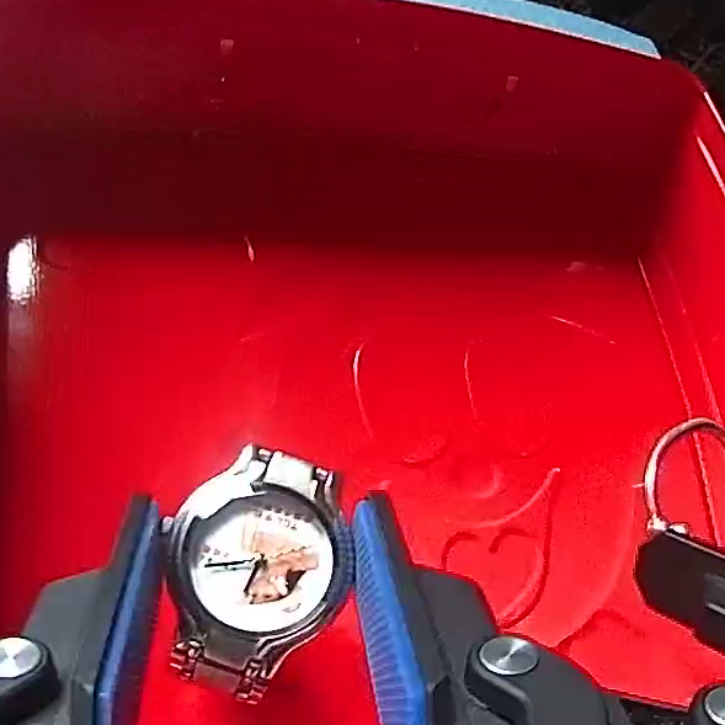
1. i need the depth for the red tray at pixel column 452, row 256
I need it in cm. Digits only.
25.6
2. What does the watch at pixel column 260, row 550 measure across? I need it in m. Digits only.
0.029
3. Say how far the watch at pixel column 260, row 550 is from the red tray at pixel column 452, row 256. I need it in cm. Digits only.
16.8
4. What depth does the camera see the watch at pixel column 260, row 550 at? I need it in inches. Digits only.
4.5
